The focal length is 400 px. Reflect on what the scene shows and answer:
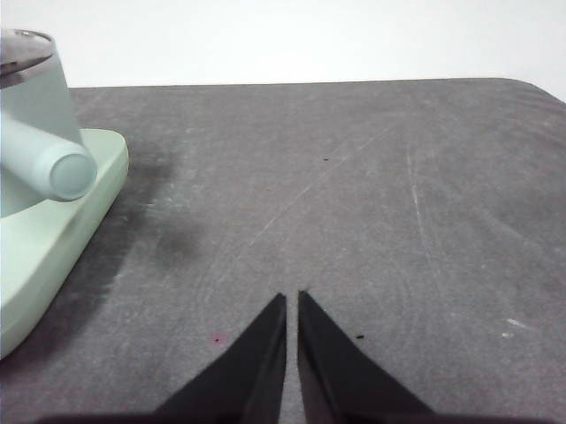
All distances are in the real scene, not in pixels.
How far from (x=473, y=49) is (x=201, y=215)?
0.553 m

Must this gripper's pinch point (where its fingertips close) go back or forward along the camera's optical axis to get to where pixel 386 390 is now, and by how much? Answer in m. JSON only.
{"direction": "back", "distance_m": 0.051}

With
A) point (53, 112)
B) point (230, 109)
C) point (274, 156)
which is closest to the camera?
point (53, 112)

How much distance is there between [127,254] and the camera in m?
0.316

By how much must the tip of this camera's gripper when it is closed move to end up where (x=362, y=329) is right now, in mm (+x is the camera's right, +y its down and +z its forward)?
(45, 47, 132)

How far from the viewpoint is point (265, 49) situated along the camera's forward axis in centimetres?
65.0

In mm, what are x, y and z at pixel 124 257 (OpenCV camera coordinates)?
(-130, 37, 312)

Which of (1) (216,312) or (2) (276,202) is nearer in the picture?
(1) (216,312)

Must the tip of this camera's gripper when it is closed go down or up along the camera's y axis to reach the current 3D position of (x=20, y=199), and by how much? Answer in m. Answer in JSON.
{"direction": "up", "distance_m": 0.037}

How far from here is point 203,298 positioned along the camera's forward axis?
278 mm

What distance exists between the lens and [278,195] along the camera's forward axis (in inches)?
15.22

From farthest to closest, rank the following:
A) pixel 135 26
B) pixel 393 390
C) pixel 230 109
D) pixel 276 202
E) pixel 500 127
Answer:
pixel 135 26 > pixel 230 109 > pixel 500 127 > pixel 276 202 > pixel 393 390

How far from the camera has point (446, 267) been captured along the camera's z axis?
0.992 feet

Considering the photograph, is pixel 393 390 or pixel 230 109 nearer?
pixel 393 390

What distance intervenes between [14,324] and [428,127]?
1.574 ft

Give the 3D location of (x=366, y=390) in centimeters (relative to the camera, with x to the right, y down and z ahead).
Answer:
(1.4, 3.2, 7.2)

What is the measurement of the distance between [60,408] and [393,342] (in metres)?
0.190

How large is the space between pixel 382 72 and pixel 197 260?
20.05 inches

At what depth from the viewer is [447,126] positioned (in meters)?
0.523

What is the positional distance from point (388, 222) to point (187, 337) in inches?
7.60

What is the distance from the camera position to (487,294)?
279 millimetres

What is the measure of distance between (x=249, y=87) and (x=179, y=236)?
40.7 centimetres

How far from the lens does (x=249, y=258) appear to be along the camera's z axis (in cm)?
31.2

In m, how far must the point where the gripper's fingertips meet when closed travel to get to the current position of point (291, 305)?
0.153

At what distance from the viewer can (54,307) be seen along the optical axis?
0.887 ft

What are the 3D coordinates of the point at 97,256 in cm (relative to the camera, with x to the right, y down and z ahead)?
(-15.1, 3.6, 31.3)

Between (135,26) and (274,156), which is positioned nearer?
(274,156)
